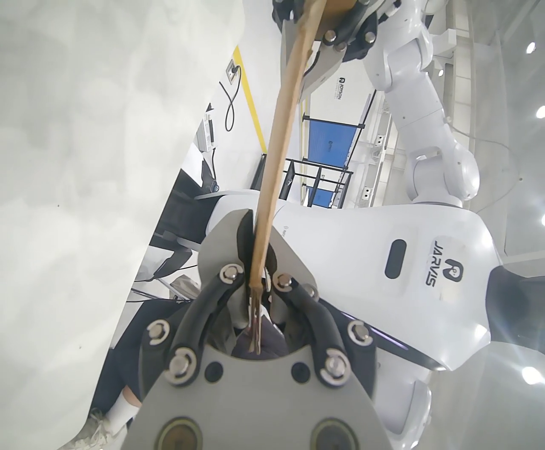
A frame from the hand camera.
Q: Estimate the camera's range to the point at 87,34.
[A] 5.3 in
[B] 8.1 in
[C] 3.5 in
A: B
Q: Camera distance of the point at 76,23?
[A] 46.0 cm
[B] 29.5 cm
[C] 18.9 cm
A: C
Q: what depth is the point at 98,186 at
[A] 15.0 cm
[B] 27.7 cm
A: B
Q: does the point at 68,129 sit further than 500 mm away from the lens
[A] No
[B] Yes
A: A
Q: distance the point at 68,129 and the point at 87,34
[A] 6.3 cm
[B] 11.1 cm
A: B
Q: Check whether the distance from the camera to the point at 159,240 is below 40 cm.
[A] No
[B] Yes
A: A
